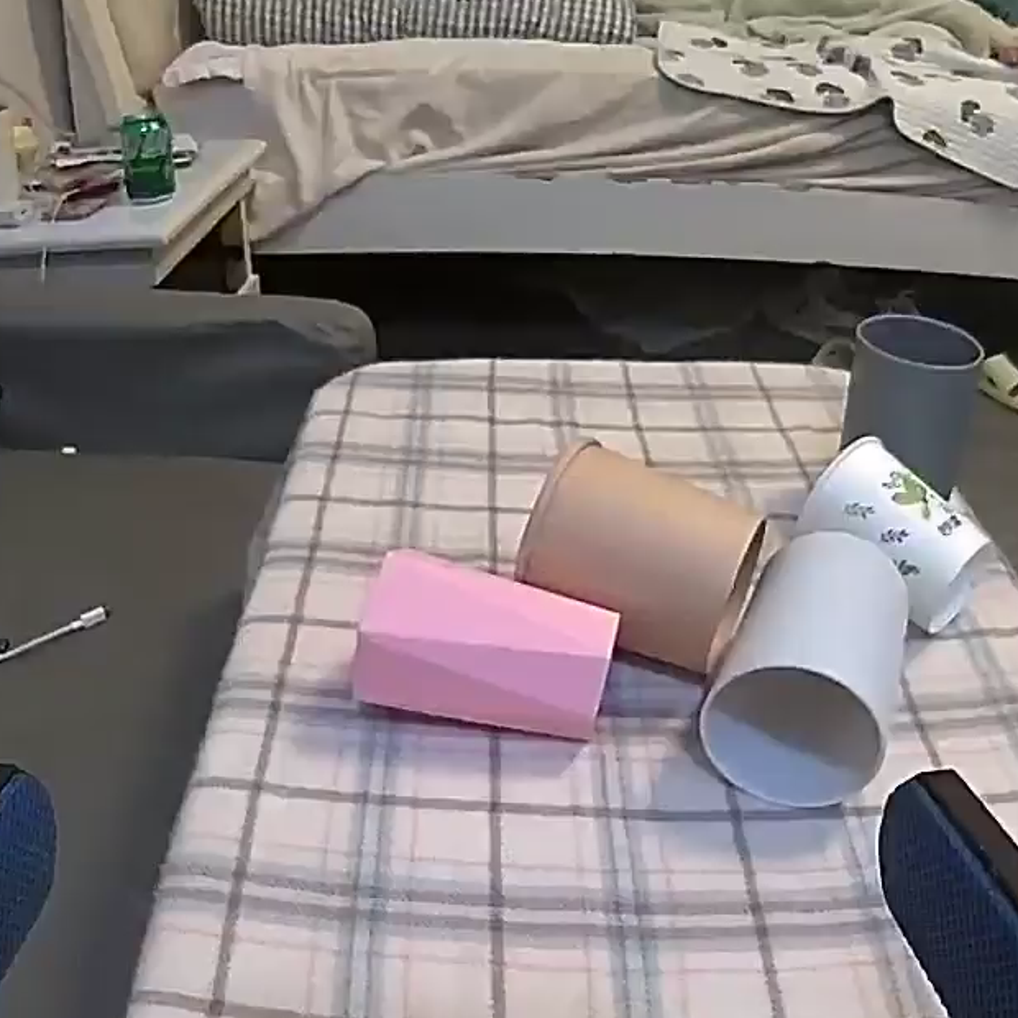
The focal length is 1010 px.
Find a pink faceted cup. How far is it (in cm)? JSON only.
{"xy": [486, 647], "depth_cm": 38.0}
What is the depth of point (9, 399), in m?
1.008
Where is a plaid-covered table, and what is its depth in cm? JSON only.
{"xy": [585, 1008], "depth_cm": 29.5}
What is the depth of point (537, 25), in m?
1.635
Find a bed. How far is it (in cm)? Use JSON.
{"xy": [667, 138], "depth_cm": 156.1}
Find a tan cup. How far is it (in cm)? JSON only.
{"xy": [642, 557], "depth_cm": 40.3}
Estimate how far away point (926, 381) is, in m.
0.470
